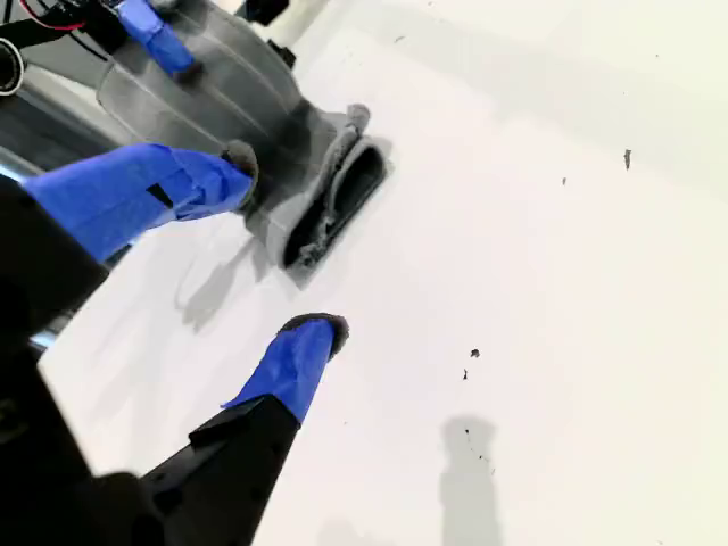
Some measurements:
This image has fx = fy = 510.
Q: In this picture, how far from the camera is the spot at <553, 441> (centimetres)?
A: 13.6cm.
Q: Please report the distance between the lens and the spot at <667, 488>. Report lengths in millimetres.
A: 111mm.
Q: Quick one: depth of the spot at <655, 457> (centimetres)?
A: 11.5cm.
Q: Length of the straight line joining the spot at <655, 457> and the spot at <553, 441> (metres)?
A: 0.026m.
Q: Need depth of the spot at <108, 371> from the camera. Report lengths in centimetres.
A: 43.5cm.
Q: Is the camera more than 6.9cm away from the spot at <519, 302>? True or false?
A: True.
